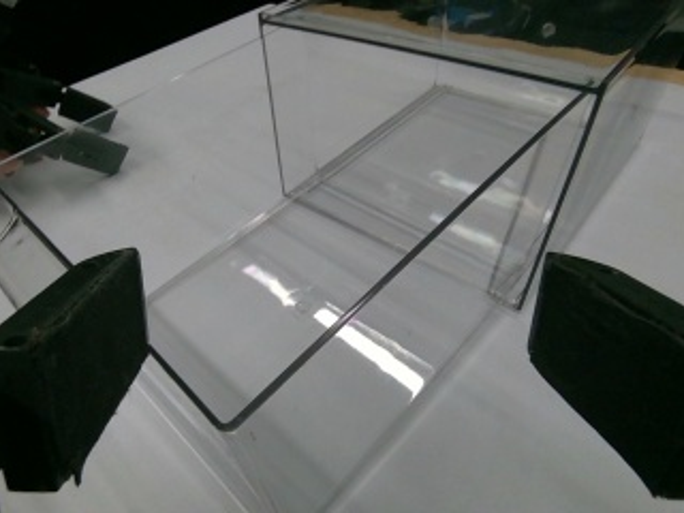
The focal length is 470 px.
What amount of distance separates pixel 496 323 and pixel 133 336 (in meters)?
0.180

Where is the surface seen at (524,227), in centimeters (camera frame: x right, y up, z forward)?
(7.4, 1.2, 19.7)

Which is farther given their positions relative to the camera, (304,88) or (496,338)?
(304,88)

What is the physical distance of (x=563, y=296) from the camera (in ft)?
0.282

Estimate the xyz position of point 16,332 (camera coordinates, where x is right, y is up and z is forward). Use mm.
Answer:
(-44, -10, 59)

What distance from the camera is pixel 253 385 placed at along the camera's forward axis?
0.209 meters

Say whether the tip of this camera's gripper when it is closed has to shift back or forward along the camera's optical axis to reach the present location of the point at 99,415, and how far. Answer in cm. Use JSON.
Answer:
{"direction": "back", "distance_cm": 4.1}

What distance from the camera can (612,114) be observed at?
0.599ft

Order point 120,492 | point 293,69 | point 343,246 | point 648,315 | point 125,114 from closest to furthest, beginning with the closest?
point 648,315 < point 120,492 < point 125,114 < point 293,69 < point 343,246

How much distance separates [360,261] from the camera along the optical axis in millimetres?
260

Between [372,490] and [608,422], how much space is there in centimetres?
11.6

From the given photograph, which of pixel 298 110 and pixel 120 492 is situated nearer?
pixel 120 492

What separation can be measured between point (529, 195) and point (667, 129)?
0.734 feet

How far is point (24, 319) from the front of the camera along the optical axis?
6.2 centimetres

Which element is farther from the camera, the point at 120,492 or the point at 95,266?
the point at 120,492

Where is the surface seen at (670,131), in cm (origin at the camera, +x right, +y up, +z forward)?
(22.3, 8.6, 33.8)

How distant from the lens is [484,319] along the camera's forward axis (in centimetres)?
22.4

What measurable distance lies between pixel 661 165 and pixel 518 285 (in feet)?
0.546

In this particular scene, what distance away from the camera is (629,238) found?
0.263 metres

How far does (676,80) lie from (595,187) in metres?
0.277

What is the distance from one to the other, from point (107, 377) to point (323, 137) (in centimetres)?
22.1

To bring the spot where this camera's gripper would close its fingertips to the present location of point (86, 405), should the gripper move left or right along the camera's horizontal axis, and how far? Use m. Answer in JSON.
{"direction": "left", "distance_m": 0.037}

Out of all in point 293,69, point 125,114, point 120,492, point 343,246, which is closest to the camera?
point 120,492

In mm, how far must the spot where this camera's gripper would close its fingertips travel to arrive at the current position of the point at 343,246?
156

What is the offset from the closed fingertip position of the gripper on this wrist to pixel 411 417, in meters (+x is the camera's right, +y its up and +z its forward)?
(0.030, -0.059, 0.080)

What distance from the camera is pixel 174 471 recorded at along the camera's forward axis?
181mm

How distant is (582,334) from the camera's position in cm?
8.2
